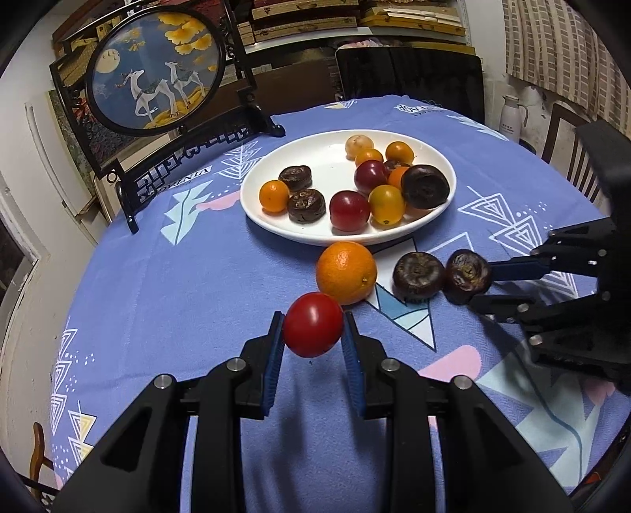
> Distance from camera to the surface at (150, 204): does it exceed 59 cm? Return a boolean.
False
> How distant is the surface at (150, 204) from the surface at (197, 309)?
34.3 cm
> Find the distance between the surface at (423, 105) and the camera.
49.8 cm
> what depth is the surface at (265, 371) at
7.7 cm
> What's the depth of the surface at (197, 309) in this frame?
21.1 cm
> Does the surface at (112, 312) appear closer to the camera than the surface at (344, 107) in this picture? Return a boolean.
True
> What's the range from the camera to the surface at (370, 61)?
87.9 cm
